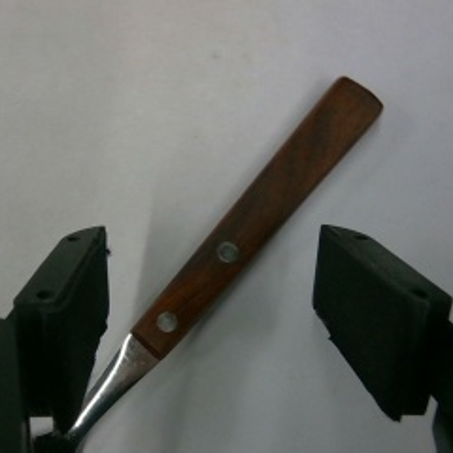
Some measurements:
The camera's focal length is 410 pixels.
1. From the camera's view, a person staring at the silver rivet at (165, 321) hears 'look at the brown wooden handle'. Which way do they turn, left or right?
right
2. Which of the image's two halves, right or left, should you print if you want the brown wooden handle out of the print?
left
